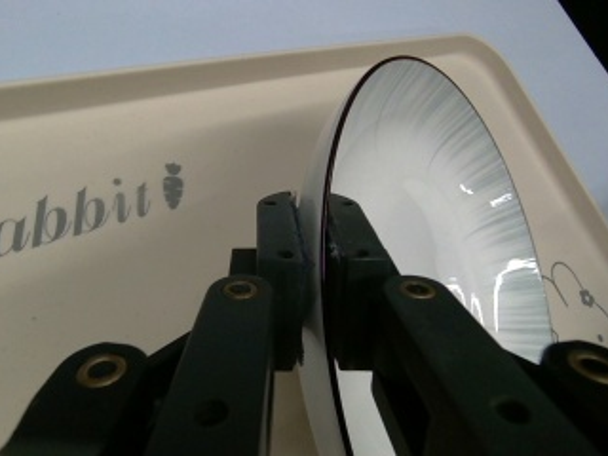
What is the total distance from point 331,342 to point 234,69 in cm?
14.6

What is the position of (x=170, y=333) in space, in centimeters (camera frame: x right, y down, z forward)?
(-4.8, 3.8, 14.5)

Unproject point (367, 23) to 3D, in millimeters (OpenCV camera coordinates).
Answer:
(40, -128, 261)

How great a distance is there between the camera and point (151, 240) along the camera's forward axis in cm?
15.3

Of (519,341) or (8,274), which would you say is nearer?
(8,274)

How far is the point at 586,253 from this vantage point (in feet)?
0.92

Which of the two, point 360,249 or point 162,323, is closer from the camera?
point 360,249

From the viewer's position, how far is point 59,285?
0.438ft

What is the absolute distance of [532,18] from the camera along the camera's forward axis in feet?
1.22

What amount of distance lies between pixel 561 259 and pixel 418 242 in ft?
0.43

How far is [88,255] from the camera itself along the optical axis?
0.462ft

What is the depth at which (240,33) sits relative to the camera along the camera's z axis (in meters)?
0.21

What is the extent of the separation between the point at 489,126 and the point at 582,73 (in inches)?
6.81

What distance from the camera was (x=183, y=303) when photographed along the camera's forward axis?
5.91 inches

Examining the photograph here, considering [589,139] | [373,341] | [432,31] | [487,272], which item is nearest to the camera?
[373,341]

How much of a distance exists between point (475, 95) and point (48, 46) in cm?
25.1

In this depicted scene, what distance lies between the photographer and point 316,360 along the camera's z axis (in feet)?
0.28

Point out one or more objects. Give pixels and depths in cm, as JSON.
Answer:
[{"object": "tray", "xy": [65, 122], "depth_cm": 15.2}]
